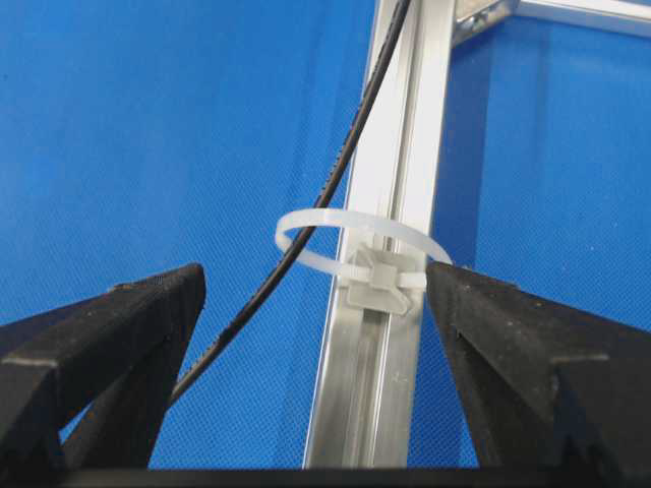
Tell me the distance from the viewpoint to the spot at pixel (26, 440).
(1) 12 cm
(2) 8 cm
Answer: 2
Given the spot at pixel (288, 32) and the spot at pixel (505, 452), return the one closer to the camera.
(1) the spot at pixel (505, 452)
(2) the spot at pixel (288, 32)
Answer: 1
From the viewpoint of this shot, is the spot at pixel (499, 139) under 13 cm away?
(1) Yes
(2) No
Answer: 2
Guess how far the spot at pixel (59, 19) is from the lens.
(1) 53 cm
(2) 28 cm
Answer: 2
For this image, determine the depth of the spot at pixel (645, 441).
(1) 19 cm
(2) 5 cm
(3) 8 cm
(4) 12 cm
Answer: 3
Please tell me the depth of the spot at pixel (217, 405) as seen from the camera.
(1) 128 cm
(2) 40 cm
(3) 72 cm
(4) 22 cm
Answer: 4
